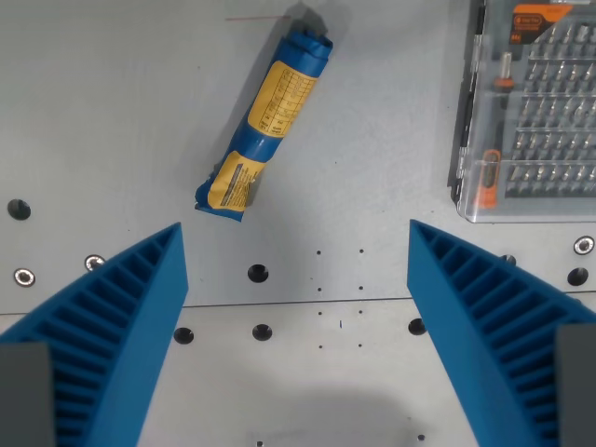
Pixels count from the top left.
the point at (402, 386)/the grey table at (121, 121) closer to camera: grey table at (121, 121)
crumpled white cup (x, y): not in this picture
